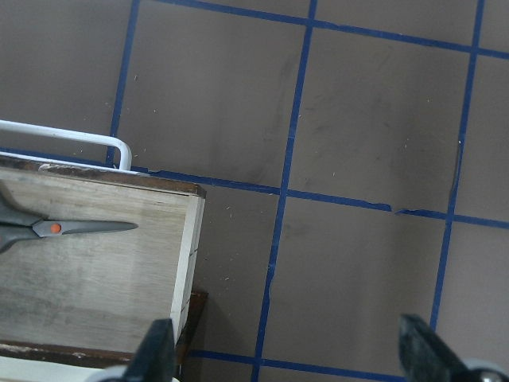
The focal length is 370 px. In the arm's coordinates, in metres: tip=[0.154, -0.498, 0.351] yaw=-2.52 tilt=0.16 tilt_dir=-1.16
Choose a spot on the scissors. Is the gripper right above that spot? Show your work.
Scissors: pixel (18, 224)
Going straight down, the gripper lands at: (258, 248)
Offset right in the image ≈ -0.250 m
Offset up in the image ≈ 0.041 m
Image right, in the arm's axes = (cos(yaw), sin(yaw)) = (cos(-2.52), sin(-2.52)) = (-0.813, -0.582)
Image up, in the arm's axes = (-sin(yaw), cos(yaw)) = (0.582, -0.813)
Move = offset right · image right + offset up · image up = -0.250 · (-0.813, -0.582) + 0.041 · (0.582, -0.813) = (0.227, 0.112) m
Goal = tip + move = (0.154, -0.498) + (0.227, 0.112) = (0.381, -0.386) m
Length of the move = √(0.227² + 0.112²) = 0.253 m
Lined up (within 0.02 m)? 0.253 ≥ 0.02, so no
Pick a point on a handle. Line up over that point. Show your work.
Handle: pixel (5, 125)
Going straight down, the gripper lands at: (258, 248)
Offset right in the image ≈ -0.247 m
Offset up in the image ≈ 0.138 m
Image right, in the arm's axes = (cos(yaw), sin(yaw)) = (cos(-2.52), sin(-2.52)) = (-0.813, -0.582)
Image up, in the arm's axes = (-sin(yaw), cos(yaw)) = (0.582, -0.813)
Move = offset right · image right + offset up · image up = -0.247 · (-0.813, -0.582) + 0.138 · (0.582, -0.813) = (0.281, 0.032) m
Goal = tip + move = (0.154, -0.498) + (0.281, 0.032) = (0.435, -0.466) m
Length of the move = √(0.281² + 0.032²) = 0.283 m
Lined up to begin with (within 0.02 m)? 0.283 ≥ 0.02, so no
